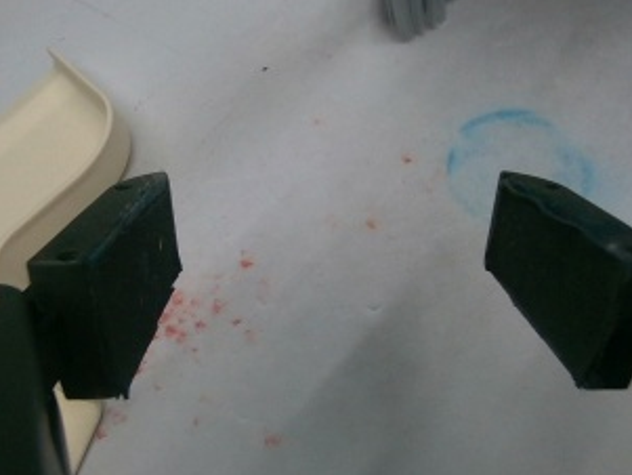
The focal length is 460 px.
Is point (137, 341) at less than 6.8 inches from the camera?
Yes
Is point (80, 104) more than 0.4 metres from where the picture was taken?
No
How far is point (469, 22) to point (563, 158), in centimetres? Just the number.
7.7
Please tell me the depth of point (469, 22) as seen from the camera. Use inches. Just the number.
7.5
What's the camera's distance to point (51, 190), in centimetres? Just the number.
19.7
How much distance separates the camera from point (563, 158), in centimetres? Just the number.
15.2
